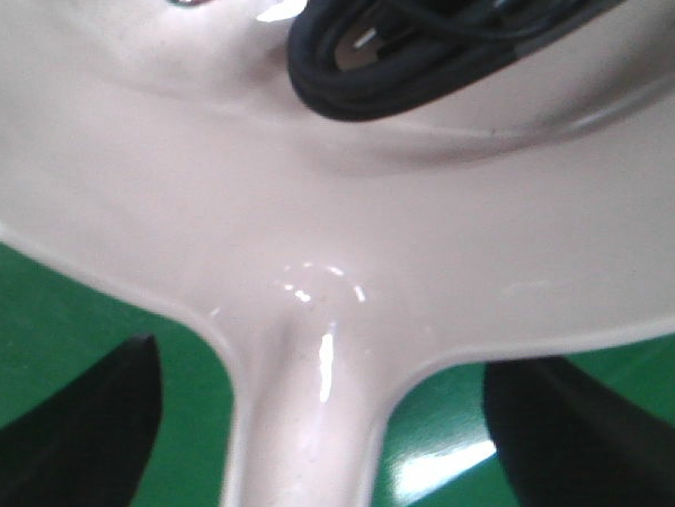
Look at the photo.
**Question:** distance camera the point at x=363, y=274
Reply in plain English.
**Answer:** The range from the camera to the point at x=363, y=274 is 11.7 centimetres.

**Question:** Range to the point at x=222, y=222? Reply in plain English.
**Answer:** The picture puts the point at x=222, y=222 at a depth of 12.4 centimetres.

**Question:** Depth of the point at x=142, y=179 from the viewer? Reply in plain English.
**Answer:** Relative to the camera, the point at x=142, y=179 sits at a depth of 11.6 centimetres.

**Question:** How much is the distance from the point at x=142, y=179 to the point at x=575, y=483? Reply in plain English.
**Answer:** The point at x=142, y=179 and the point at x=575, y=483 sit about 9.6 centimetres from each other.

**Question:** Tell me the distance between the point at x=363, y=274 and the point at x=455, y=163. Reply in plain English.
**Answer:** The straight-line distance between the point at x=363, y=274 and the point at x=455, y=163 is 5.4 centimetres.

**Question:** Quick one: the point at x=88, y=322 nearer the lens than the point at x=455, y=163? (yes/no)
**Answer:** No

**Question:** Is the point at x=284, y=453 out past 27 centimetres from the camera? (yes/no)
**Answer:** No

